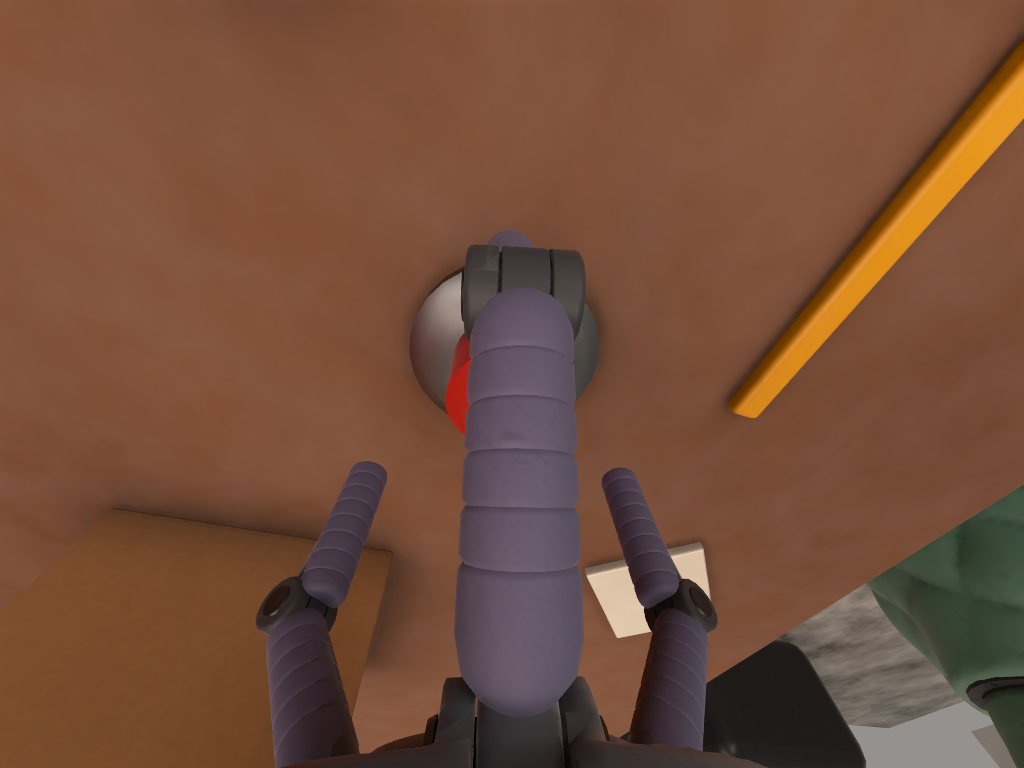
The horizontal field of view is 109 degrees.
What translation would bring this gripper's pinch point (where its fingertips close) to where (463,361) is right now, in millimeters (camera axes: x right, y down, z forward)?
(-14, -21, 7)

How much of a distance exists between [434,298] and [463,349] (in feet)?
0.092

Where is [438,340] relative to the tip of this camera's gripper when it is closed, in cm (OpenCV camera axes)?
(-2.9, -3.2, 3.4)

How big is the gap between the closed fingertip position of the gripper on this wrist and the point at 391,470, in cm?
12.5

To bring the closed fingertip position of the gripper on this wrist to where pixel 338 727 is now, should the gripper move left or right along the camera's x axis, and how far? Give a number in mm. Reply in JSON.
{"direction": "left", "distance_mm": 30}

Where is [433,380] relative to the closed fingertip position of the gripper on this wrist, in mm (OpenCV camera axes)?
(-33, -14, 46)

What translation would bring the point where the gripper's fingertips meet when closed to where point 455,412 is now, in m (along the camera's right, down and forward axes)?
(-0.018, -0.002, 0.012)

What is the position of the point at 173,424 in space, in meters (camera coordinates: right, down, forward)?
(-0.185, 0.022, 0.201)

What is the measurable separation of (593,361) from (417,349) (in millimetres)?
83

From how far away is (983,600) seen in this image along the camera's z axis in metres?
0.401

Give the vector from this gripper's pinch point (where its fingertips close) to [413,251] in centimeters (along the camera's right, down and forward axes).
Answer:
(-3.7, -6.8, 2.4)

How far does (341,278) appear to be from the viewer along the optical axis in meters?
0.160

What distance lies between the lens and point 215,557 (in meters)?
0.232

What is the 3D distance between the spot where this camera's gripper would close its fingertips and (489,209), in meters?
0.084

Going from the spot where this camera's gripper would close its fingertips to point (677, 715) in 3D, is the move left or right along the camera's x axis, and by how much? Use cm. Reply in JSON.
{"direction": "right", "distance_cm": 3.9}

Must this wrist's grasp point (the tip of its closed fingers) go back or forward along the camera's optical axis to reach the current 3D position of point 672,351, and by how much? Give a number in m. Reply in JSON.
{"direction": "forward", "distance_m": 0.055}

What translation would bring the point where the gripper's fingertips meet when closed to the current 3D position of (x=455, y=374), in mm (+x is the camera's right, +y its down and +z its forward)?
(-17, -16, 7)

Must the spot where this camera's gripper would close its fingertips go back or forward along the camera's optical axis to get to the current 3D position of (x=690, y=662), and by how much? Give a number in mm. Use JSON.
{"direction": "back", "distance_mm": 41}

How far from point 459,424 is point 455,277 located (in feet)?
0.200

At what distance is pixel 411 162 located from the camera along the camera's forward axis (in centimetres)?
13.7
